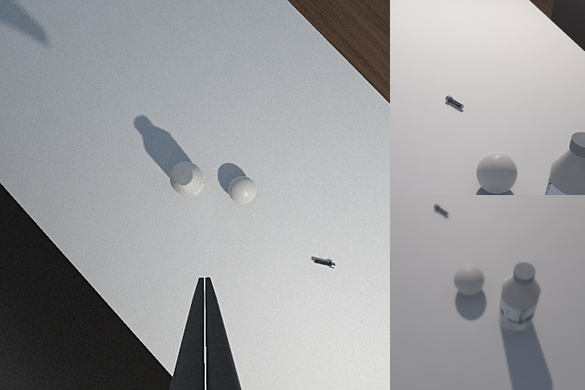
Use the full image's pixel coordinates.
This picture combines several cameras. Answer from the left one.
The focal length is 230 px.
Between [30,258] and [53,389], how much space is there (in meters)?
0.32

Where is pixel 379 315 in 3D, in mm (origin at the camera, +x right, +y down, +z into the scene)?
(389, 254, 456)

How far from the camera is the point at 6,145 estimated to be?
54.2cm

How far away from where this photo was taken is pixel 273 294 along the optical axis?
0.48m

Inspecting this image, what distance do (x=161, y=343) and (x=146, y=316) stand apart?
64mm

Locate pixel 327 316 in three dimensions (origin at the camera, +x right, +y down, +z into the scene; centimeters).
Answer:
(28.1, 25.7, 46.5)

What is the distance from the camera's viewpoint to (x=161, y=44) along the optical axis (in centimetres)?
51.8

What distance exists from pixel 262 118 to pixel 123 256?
426mm

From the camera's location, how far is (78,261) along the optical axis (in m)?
0.52

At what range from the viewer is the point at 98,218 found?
0.52 metres

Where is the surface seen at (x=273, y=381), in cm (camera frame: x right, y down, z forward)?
(16.7, 39.2, 47.1)

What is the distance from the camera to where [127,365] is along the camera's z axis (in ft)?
1.99

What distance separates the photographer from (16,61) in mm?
546

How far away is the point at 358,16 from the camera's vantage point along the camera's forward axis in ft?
4.13

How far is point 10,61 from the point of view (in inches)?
21.56

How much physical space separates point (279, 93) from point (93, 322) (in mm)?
733
